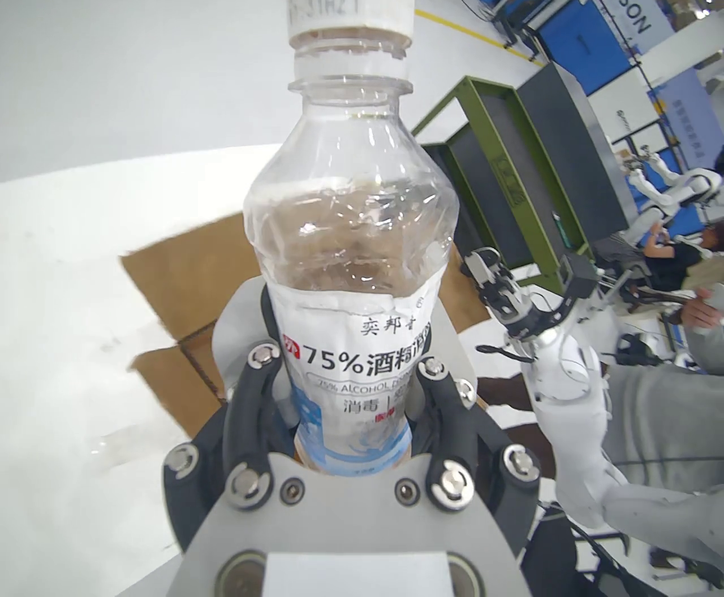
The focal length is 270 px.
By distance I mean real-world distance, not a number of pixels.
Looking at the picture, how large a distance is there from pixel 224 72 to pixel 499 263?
1600 mm

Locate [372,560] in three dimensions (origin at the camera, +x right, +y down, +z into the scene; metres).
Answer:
(0.004, 0.047, 0.046)

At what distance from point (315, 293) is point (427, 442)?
55 mm

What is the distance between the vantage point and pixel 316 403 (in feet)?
0.307

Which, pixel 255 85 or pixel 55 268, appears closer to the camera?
pixel 55 268

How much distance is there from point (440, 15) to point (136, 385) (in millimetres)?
4144

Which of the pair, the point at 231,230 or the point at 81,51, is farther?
the point at 81,51

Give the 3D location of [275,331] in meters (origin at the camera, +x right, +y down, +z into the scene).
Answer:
(-0.029, 0.011, 0.102)

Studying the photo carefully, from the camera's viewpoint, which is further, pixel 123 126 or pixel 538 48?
pixel 538 48

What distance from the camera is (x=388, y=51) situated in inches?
2.40

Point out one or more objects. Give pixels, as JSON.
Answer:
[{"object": "clear plastic bottle", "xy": [350, 225]}]

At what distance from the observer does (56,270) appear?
1.171ft

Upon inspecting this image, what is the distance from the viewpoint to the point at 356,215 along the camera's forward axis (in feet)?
0.215

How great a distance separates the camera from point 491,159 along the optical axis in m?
0.806

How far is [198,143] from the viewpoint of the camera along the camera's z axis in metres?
1.118

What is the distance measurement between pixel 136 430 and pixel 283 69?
184.0 cm

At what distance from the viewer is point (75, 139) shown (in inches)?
34.81

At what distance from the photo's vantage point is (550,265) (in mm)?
795
